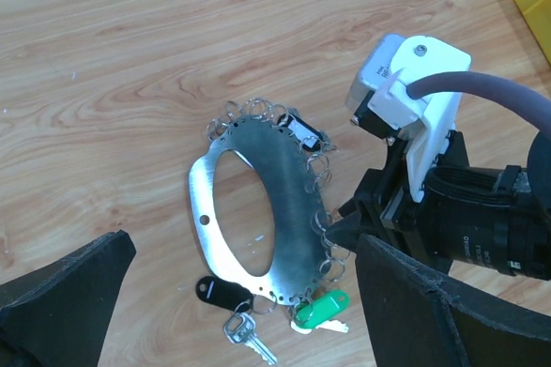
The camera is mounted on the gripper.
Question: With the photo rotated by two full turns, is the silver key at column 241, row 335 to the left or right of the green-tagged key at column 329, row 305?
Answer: Left.

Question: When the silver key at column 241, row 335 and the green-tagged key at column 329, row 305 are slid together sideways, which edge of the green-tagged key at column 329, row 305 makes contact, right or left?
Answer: Left.

